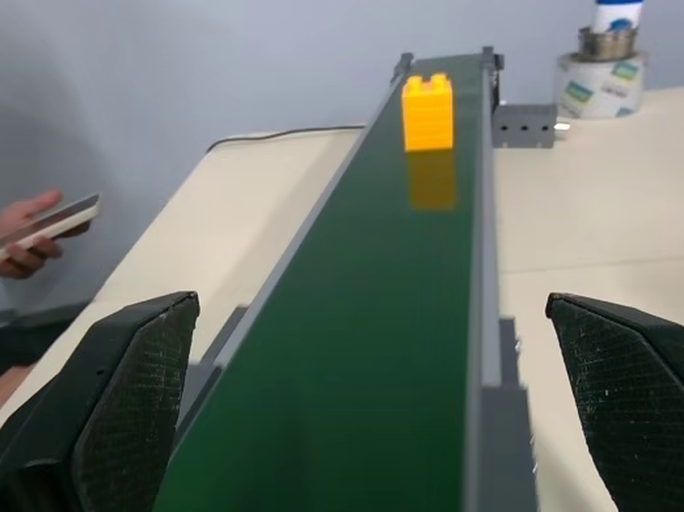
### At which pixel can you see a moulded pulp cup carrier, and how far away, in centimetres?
No moulded pulp cup carrier in view

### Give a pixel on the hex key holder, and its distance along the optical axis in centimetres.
Not in view

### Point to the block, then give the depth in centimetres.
(427, 111), 33 centimetres

